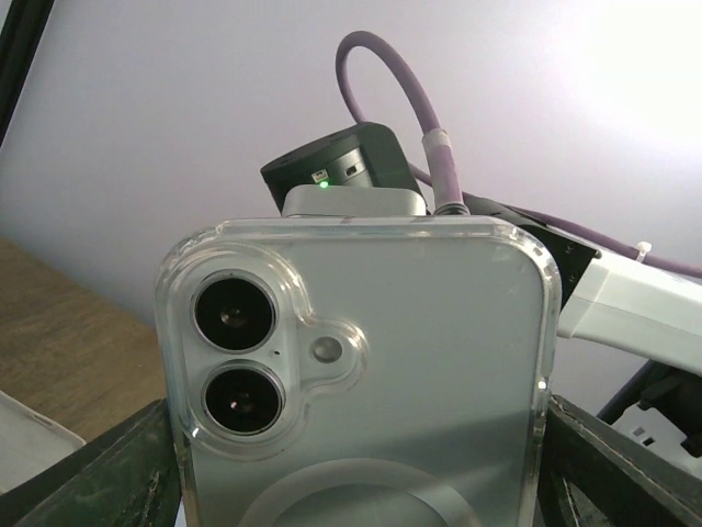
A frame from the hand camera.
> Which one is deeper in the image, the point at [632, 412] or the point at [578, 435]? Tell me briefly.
It would be the point at [632, 412].
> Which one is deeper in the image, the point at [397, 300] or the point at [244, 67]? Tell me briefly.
It would be the point at [244, 67].
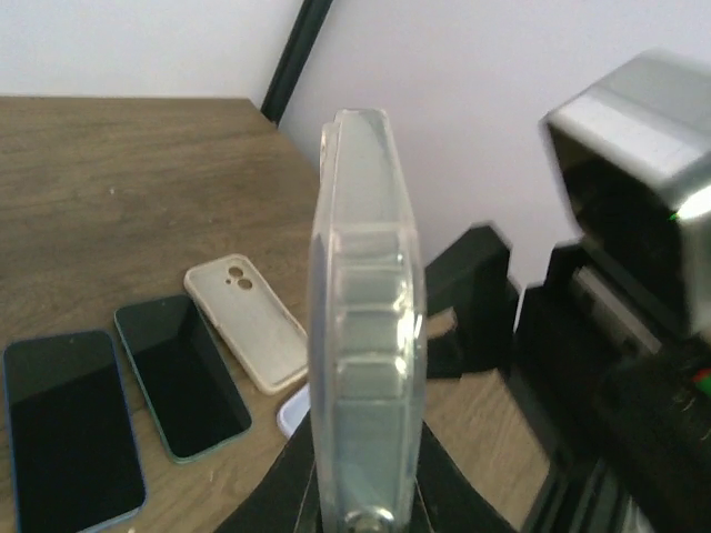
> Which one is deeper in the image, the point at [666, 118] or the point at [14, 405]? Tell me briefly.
It would be the point at [14, 405].
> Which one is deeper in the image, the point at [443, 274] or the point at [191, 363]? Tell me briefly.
It would be the point at [191, 363].
